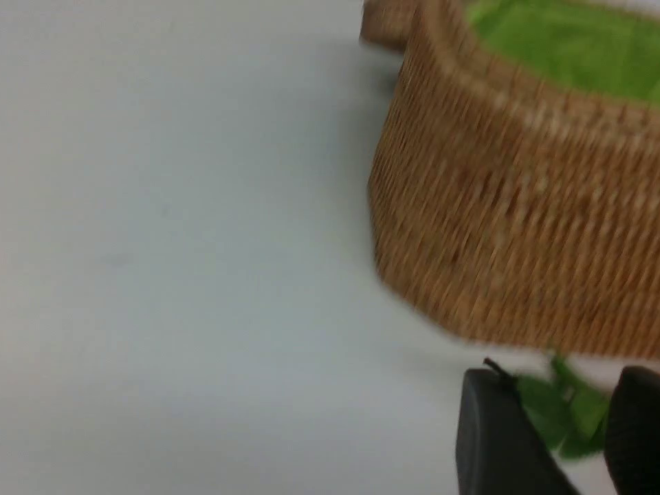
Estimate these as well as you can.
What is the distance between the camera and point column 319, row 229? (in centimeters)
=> 37.0 centimeters or so.
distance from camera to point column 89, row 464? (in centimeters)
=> 22.7 centimeters or so.
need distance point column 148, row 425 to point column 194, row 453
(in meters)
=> Estimated: 0.022 meters.
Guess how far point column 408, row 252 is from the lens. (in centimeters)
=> 31.6 centimeters from the camera.
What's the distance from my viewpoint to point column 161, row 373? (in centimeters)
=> Looks like 26.5 centimeters.
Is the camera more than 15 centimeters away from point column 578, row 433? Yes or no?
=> Yes.
